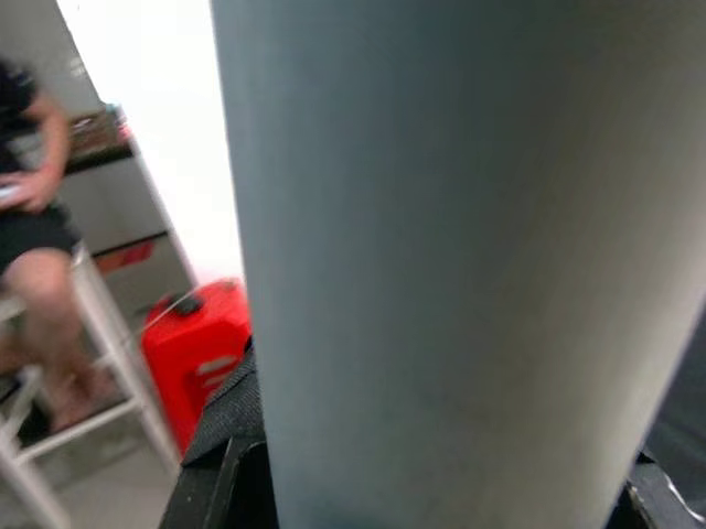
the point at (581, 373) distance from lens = 5 centimeters.
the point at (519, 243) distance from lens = 4 centimeters.
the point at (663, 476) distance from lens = 6 centimeters.
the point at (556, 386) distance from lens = 5 centimeters.
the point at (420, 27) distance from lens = 4 centimeters.
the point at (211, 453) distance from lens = 7 centimeters.
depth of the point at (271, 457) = 6 centimeters.
